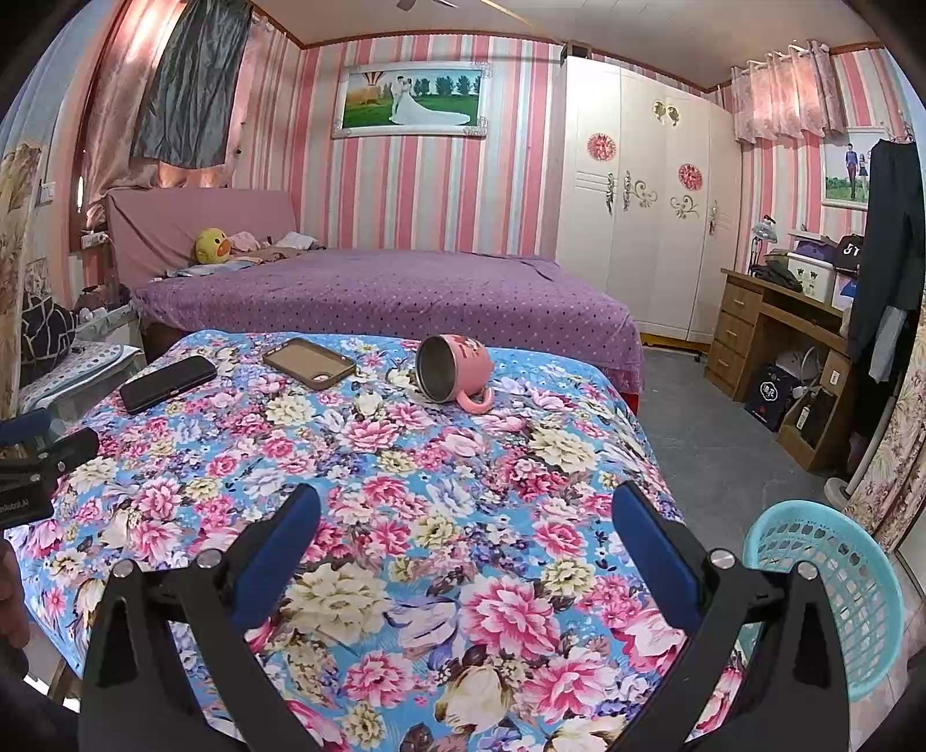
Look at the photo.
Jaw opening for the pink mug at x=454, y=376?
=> 9.3 cm
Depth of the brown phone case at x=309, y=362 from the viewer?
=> 46.3 cm
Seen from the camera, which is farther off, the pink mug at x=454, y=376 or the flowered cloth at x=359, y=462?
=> the pink mug
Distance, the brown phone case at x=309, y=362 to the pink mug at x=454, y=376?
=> 22.3 cm
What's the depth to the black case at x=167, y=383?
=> 35.8 cm
